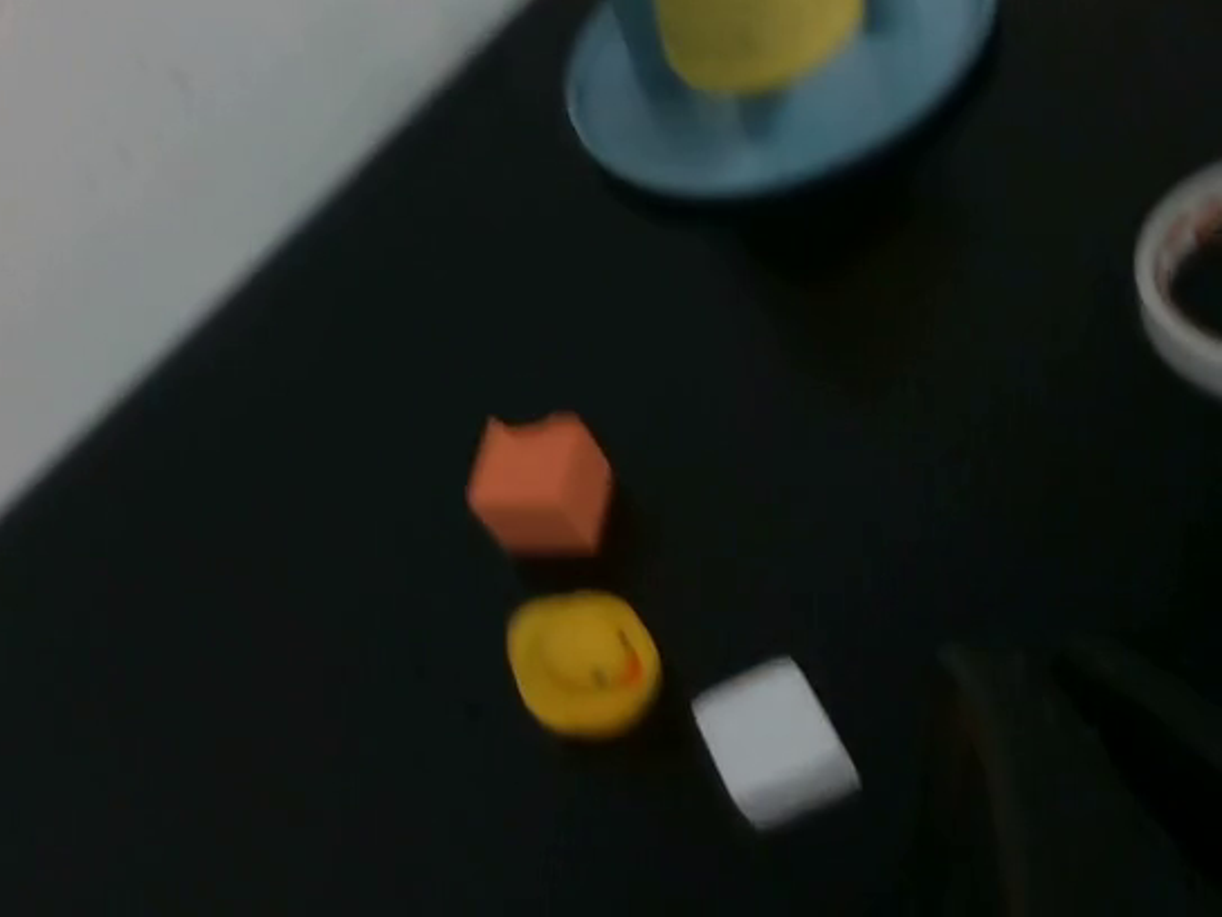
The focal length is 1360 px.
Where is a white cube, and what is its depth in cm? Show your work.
Position in the image: (773, 745)
Edges: (739, 676), (807, 812)
Apparent size = sqrt((807 - 739)^2 + (812 - 676)^2) = 152 px
Physical size: about 4.6 cm
Distance = focal length * physical size / apparent size = 1360 * 4.6 / 152 = 41.2 cm
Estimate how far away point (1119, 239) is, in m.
0.49
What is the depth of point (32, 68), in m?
0.59
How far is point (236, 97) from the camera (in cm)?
66.7
